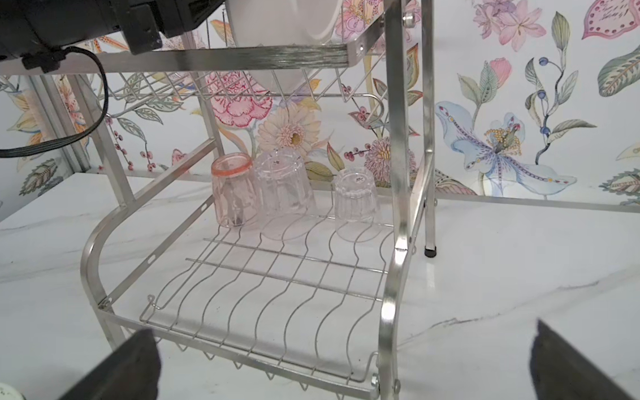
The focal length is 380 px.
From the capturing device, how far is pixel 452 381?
15.64 inches

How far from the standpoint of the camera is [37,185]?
86.8 cm

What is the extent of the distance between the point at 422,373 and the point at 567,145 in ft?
1.296

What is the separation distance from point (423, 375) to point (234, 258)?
0.303 m

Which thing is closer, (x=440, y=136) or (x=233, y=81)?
(x=440, y=136)

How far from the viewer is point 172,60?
8.93 inches

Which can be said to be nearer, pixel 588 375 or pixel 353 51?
pixel 588 375

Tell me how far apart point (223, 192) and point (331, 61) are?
0.369 metres

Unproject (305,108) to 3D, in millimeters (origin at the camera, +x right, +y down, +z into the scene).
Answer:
(-27, -158, 677)

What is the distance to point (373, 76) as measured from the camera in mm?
606

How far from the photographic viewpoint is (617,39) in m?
0.456

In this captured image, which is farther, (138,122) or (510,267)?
(138,122)

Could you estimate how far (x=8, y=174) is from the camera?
2.662 ft

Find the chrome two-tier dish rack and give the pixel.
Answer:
(252,54)

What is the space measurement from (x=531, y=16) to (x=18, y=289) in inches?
32.13

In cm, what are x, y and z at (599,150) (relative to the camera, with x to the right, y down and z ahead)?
(42.0, -7.1, 54.5)

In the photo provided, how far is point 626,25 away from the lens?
1.451 ft

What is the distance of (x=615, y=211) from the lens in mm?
547
